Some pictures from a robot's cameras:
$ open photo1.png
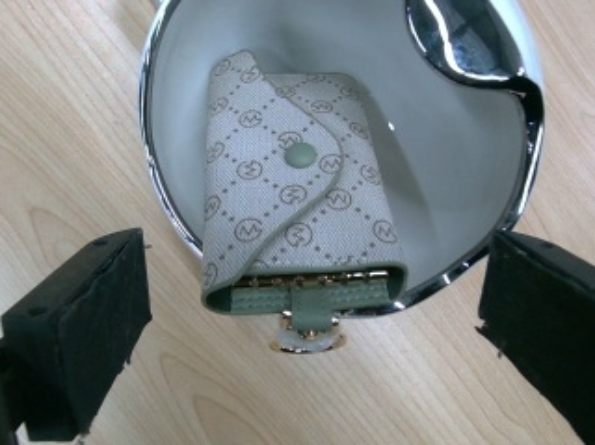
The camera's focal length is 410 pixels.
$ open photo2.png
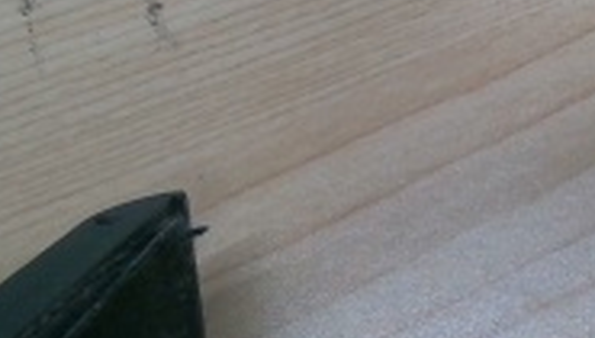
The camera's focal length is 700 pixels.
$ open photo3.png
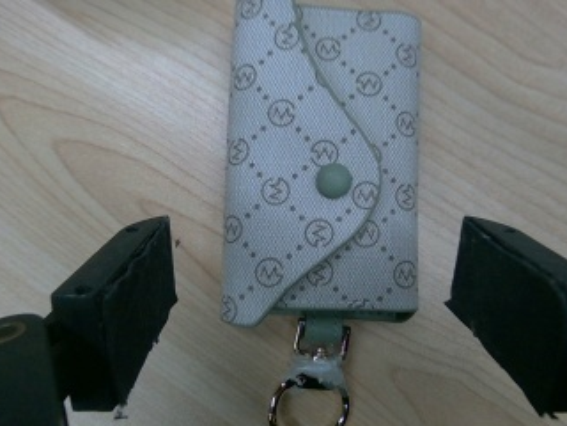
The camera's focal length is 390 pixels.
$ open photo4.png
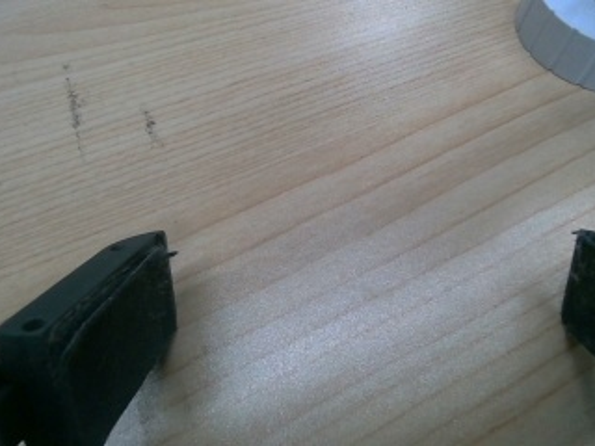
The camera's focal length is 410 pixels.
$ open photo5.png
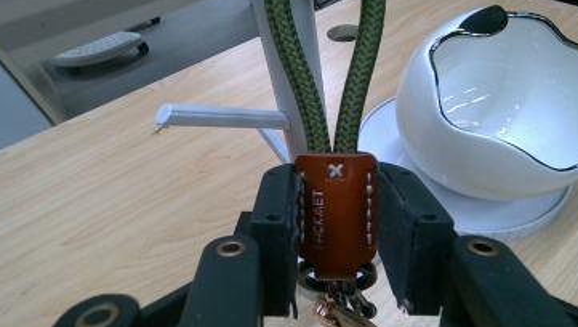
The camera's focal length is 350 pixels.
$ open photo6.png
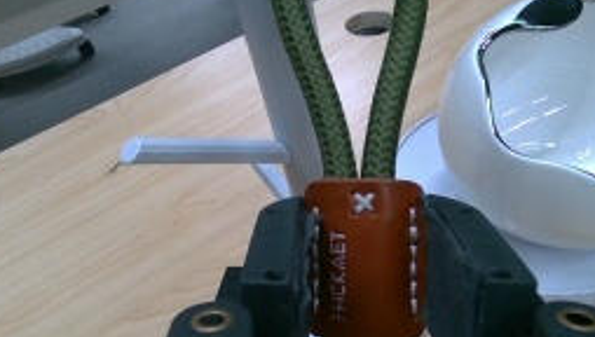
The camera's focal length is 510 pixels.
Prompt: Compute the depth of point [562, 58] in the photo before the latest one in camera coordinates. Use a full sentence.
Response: Looking through the camera, point [562, 58] in the photo before the latest one is about 238 mm away.

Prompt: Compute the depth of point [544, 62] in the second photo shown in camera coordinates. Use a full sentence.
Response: The camera sees point [544, 62] in the second photo shown at a depth of 112 mm.

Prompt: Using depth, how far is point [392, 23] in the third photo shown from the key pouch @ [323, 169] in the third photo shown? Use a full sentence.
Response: The straight-line distance between point [392, 23] in the third photo shown and the key pouch @ [323, 169] in the third photo shown is 58 mm.

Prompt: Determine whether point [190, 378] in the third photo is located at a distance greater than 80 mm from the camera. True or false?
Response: True.

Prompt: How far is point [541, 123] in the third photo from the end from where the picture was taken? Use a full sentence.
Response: The camera sees point [541, 123] in the third photo from the end at a depth of 117 mm.

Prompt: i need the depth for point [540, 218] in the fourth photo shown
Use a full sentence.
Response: The z-distance from the camera to point [540, 218] in the fourth photo shown is 103 mm.

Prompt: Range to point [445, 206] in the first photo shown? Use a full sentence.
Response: Point [445, 206] in the first photo shown lies at roughly 161 mm from the camera.

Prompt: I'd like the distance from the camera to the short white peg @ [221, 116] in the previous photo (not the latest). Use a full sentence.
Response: The short white peg @ [221, 116] in the previous photo (not the latest) appears at a camera distance of 119 mm.

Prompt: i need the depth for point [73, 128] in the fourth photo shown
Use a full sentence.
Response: The picture puts point [73, 128] in the fourth photo shown at a depth of 128 mm.

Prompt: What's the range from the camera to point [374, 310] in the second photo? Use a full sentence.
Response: Point [374, 310] in the second photo is at a depth of 99 mm.

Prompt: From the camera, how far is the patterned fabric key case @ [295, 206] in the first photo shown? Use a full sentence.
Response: The picture puts the patterned fabric key case @ [295, 206] in the first photo shown at a depth of 123 mm.

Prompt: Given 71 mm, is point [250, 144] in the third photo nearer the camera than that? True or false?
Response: False.

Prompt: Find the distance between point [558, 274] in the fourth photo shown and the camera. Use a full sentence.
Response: The distance from the camera to point [558, 274] in the fourth photo shown is 96 mm.

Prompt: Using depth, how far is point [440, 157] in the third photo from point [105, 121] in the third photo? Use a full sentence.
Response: Measured in 3D, the distance from point [440, 157] in the third photo to point [105, 121] in the third photo is 125 mm.

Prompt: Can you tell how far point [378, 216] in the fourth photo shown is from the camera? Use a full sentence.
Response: The camera is separated from point [378, 216] in the fourth photo shown by 107 mm.

